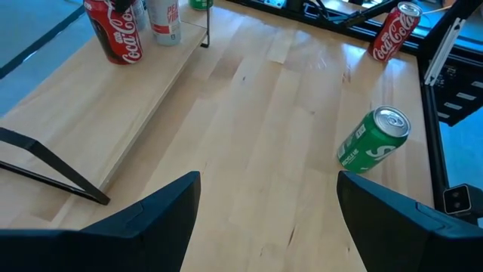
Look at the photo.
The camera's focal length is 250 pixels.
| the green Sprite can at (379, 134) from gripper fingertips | 29.7 cm |
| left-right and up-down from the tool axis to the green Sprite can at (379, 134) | 18.1 cm to the right and 5.7 cm down |
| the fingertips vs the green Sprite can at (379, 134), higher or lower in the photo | lower |
